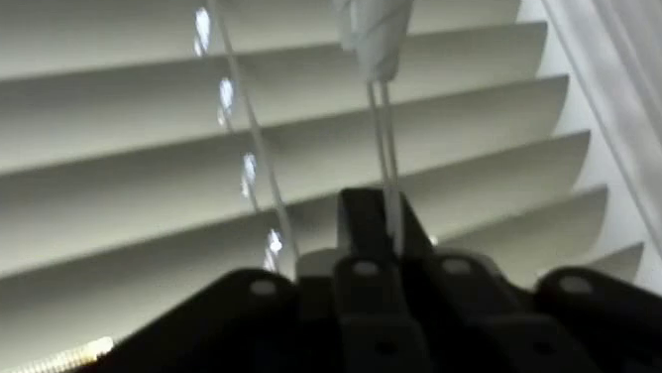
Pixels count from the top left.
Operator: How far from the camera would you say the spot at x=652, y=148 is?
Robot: 254 mm
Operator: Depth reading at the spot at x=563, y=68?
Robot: 264 mm
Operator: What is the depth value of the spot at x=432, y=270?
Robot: 131 mm
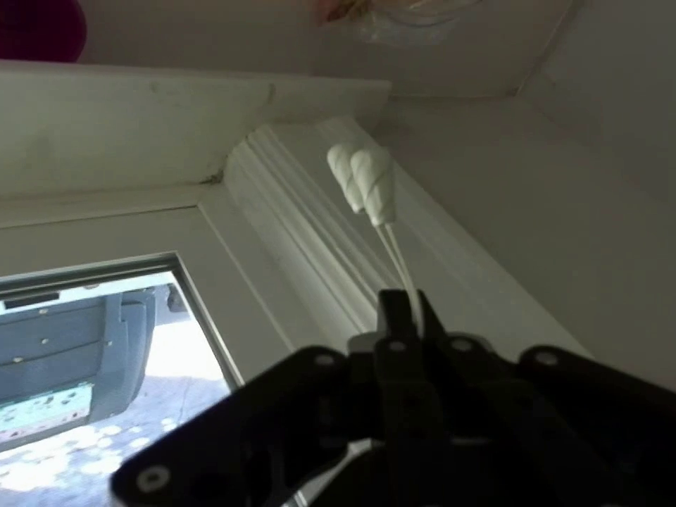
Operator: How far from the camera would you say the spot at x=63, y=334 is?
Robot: 1286 mm
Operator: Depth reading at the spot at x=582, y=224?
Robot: 466 mm
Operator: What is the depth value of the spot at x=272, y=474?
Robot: 103 mm
